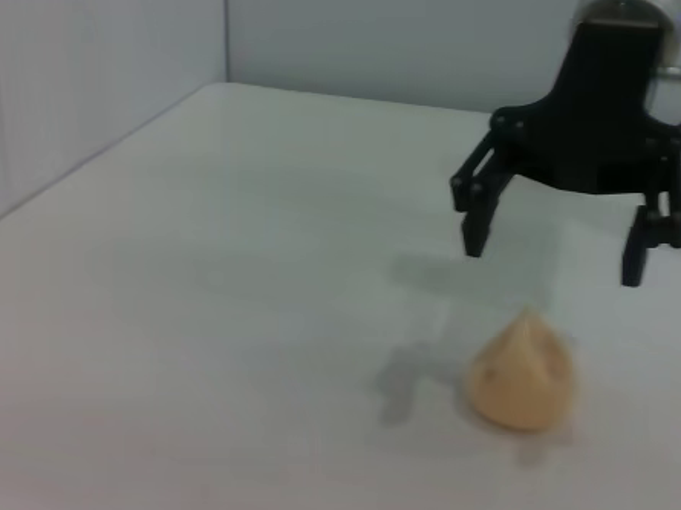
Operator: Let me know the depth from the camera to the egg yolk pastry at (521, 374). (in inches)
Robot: 17.9 inches
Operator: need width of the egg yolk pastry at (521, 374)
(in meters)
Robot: 0.056 meters
